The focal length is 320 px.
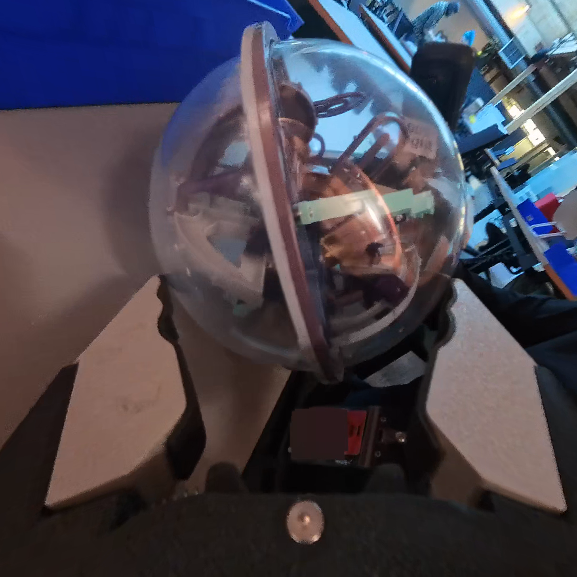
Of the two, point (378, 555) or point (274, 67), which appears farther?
point (274, 67)

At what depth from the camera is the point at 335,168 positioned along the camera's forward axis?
0.106m

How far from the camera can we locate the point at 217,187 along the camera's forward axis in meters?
0.107

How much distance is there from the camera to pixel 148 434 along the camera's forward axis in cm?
6.8

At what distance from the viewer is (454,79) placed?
23.5cm

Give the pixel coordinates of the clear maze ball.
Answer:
[311, 202]

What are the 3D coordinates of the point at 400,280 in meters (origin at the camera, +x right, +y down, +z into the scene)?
(0.040, -0.003, 0.110)

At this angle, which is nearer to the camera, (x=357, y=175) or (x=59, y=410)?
(x=59, y=410)

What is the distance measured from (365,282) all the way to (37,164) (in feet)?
0.652

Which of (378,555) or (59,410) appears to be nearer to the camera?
(378,555)

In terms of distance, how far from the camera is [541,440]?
6.1cm

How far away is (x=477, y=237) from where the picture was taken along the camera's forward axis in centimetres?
438.7

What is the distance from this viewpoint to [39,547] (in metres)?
0.052

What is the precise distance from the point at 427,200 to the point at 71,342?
16.6 centimetres

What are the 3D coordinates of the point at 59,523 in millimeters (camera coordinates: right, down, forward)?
(-37, 39, 55)

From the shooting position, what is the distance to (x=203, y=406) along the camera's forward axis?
174mm

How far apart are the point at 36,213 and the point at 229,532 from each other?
0.634ft

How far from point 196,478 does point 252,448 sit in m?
0.034
